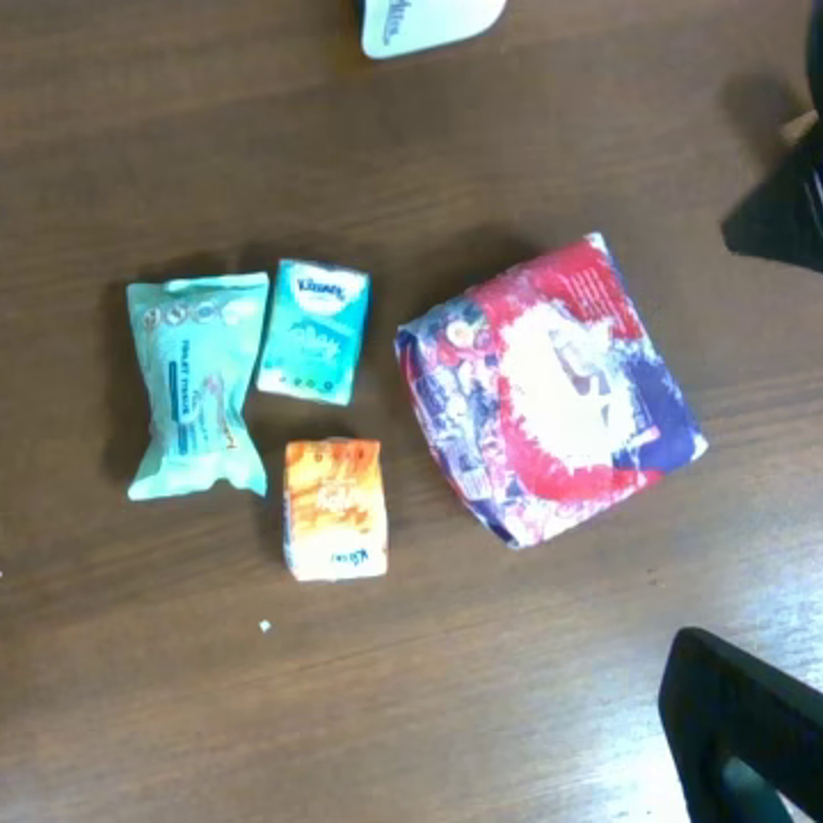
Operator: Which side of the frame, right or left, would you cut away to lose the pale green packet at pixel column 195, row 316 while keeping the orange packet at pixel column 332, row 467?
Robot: left
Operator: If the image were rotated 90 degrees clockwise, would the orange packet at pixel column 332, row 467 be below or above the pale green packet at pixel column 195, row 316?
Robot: below
